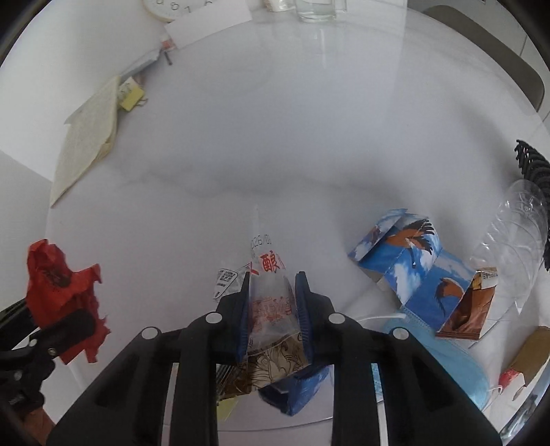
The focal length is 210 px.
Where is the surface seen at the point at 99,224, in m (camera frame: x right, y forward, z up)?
(-0.242, 0.221, 0.003)

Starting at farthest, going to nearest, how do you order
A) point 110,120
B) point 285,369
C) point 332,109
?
point 110,120 → point 332,109 → point 285,369

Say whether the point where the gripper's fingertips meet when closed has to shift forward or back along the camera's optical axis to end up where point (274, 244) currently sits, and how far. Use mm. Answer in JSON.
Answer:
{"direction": "forward", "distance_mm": 34}

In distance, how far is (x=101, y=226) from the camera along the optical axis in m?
0.22

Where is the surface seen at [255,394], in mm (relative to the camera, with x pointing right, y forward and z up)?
(-15, 132, -136)

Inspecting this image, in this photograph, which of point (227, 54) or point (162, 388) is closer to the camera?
point (162, 388)

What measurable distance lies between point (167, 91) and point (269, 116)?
219mm

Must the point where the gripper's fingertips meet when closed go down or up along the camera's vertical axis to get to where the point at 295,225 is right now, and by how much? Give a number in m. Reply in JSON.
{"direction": "up", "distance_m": 0.037}

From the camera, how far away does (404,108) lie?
172mm

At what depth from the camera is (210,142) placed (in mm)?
207

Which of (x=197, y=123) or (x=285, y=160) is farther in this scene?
(x=197, y=123)

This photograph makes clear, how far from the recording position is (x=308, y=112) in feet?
0.63

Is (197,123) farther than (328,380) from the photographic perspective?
Yes

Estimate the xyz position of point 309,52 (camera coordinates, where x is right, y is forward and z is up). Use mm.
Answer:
(50, 225, 250)

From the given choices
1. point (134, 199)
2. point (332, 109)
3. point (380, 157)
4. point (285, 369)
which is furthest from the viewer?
point (134, 199)

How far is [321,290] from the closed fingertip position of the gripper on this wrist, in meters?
0.04

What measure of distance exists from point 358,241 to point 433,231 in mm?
59

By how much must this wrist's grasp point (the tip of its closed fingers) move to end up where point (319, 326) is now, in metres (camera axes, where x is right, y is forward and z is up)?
(0.017, -0.053, -0.003)

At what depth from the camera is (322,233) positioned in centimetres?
15.8

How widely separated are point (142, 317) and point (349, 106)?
30.5 centimetres

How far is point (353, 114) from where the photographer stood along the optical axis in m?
0.18

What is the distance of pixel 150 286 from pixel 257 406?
0.15 meters

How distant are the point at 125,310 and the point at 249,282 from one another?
0.580 feet

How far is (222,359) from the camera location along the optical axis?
0.215ft

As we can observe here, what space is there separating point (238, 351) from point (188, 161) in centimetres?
19.8

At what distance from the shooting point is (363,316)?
0.14 meters

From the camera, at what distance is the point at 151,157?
225mm
